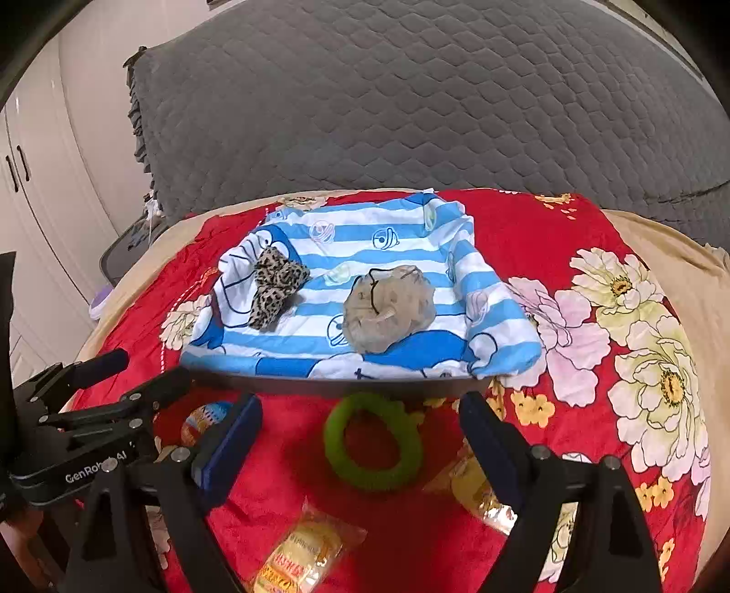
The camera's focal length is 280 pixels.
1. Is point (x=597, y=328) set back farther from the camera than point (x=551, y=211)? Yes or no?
no
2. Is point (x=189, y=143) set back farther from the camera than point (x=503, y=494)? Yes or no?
yes
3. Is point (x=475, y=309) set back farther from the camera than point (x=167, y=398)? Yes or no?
yes
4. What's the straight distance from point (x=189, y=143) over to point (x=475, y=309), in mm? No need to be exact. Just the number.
746
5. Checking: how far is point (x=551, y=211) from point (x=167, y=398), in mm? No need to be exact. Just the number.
520
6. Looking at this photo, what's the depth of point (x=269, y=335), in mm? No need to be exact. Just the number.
299
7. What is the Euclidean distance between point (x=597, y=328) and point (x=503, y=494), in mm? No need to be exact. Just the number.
256
